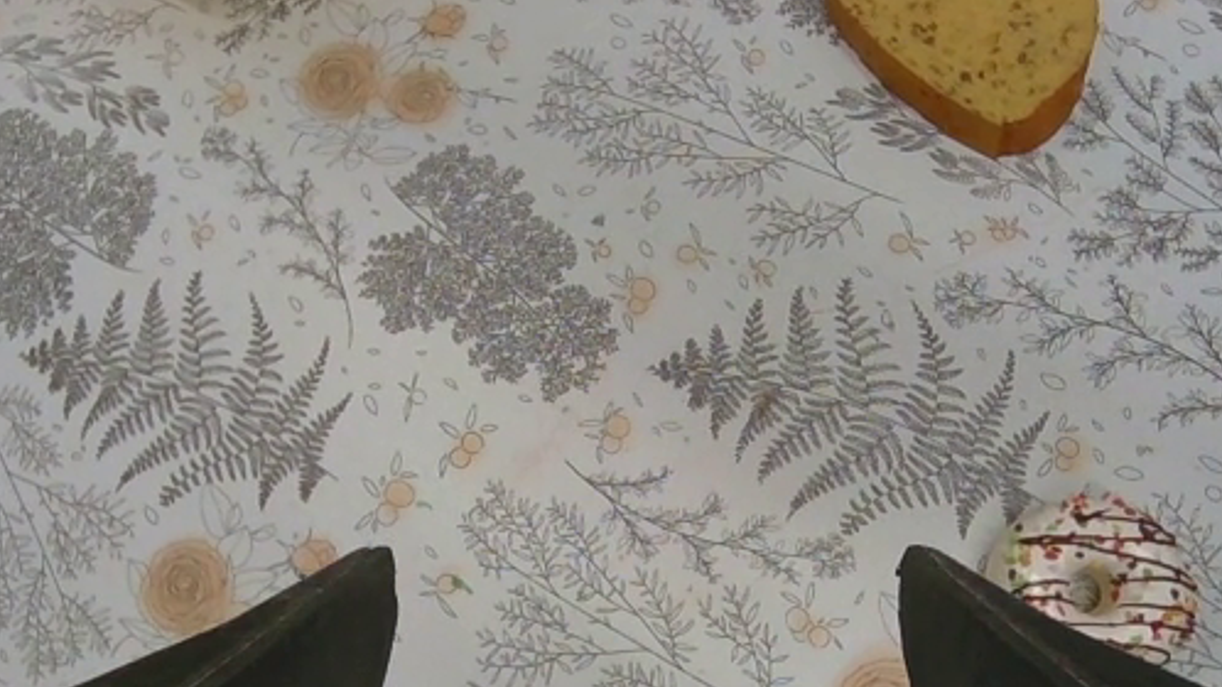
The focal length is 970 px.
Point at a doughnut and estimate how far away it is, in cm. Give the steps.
Position in the image: (1090, 560)
Edge pixels: (1021, 517), (1194, 625)
Apparent size = √((1194 − 1021)² + (625 − 517)²) = 204 px
True size ≈ 6.7 cm
Depth = focal length × true size ÷ apparent size = 970 × 6.7 ÷ 204 = 31.9 cm
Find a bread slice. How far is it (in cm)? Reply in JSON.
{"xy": [960, 6], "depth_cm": 39.1}
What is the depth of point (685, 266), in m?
0.406
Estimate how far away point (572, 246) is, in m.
0.413
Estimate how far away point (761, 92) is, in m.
0.419
